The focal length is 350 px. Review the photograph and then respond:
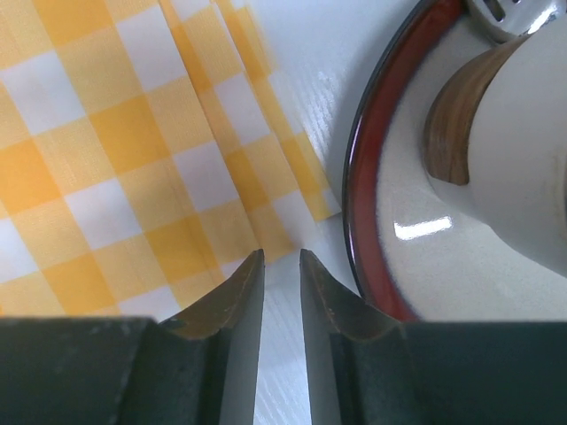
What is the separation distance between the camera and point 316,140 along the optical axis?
14.6 centimetres

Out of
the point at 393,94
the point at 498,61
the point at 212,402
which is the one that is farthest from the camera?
the point at 393,94

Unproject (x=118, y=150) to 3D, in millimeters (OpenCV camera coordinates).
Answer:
(-67, -25, 142)

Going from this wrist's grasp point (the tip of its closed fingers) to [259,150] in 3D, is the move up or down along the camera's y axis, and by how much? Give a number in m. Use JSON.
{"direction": "up", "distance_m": 0.043}

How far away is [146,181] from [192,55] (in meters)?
0.054

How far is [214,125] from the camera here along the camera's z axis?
0.467ft

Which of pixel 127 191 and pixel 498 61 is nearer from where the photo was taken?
pixel 498 61

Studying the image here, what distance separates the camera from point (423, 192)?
14.2cm

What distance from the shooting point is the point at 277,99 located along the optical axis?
14.2cm

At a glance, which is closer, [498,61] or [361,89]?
[498,61]

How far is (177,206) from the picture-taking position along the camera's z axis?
0.487 ft

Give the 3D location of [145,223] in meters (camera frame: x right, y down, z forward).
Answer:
(-0.058, 0.005, 0.149)

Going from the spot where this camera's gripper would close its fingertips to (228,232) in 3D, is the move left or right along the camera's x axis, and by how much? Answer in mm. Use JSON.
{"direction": "left", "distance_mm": 22}

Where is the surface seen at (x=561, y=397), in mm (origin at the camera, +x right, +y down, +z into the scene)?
(24, 16, 30)

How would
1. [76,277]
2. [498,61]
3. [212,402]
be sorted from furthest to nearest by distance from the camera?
[76,277], [498,61], [212,402]

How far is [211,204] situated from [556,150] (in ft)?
0.388

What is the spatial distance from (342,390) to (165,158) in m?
0.116

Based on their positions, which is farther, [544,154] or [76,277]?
[76,277]

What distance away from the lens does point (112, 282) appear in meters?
0.154

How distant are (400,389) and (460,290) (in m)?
0.139

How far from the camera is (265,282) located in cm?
15.9

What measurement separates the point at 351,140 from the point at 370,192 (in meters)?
0.023

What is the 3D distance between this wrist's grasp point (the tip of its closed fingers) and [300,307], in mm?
32

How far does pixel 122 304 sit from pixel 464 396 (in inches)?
6.16

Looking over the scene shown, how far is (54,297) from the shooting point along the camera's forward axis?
0.155 meters

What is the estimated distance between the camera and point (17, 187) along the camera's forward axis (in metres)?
0.144

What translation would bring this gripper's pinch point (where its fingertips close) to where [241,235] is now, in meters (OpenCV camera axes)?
(-0.016, -0.007, 0.003)
